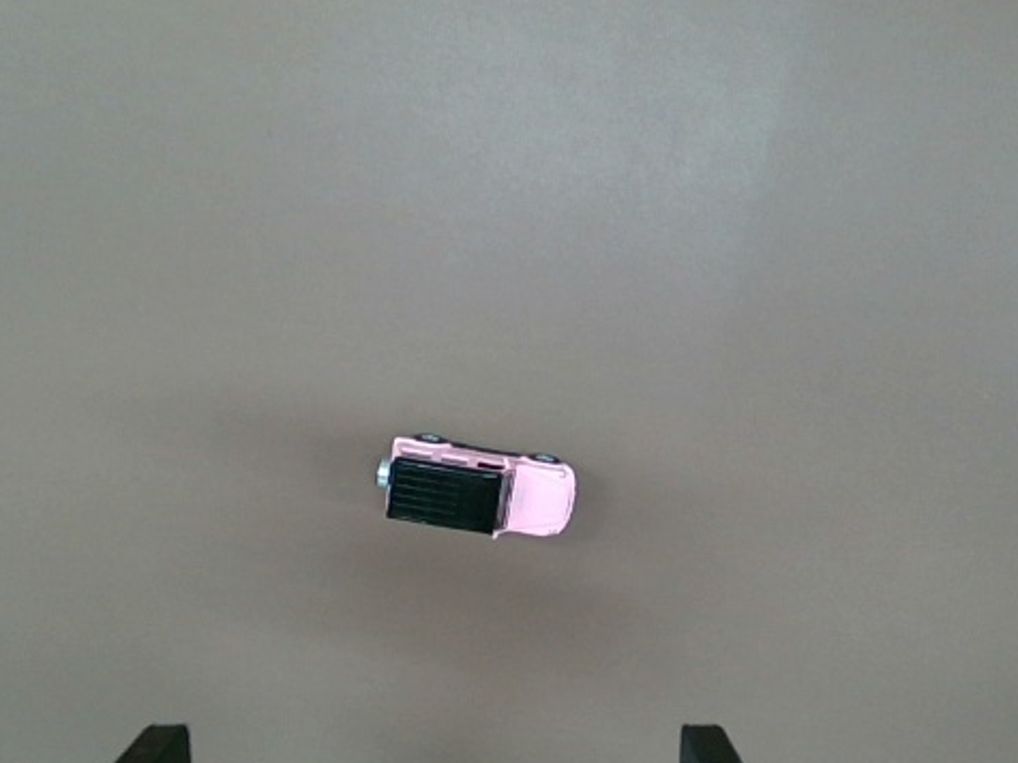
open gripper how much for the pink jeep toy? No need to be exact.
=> 56 mm.
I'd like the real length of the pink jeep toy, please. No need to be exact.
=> 130 mm.
